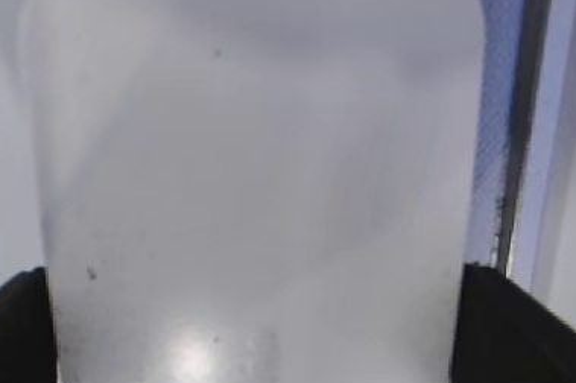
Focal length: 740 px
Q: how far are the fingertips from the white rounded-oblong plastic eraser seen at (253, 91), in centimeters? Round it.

approximately 4 centimeters

